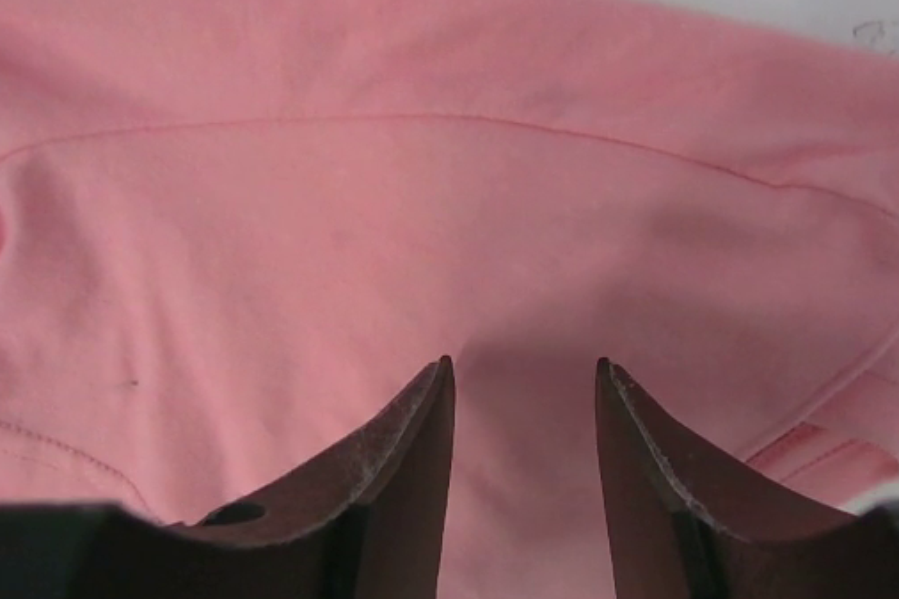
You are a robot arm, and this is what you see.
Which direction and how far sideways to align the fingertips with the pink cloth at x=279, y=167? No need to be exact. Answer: 6 centimetres to the left.
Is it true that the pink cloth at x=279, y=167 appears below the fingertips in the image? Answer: No.
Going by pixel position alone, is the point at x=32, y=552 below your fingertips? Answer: Yes.
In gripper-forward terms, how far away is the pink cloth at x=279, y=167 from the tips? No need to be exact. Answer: About 4 centimetres.
